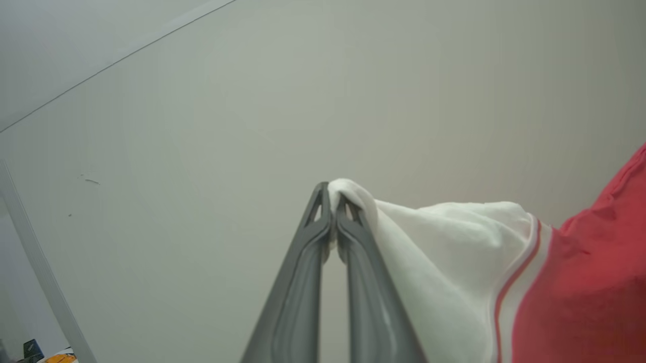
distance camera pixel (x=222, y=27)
40.2 cm.

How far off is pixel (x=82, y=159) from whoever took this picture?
43.4 cm.

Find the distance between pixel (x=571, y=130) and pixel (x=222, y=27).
58.8 cm.

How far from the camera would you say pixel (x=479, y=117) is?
36.6 cm.

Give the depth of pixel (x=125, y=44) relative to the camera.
41.9 cm.

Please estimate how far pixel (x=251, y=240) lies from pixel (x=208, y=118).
21.3 cm.

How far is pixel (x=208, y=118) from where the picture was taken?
40.1 cm.

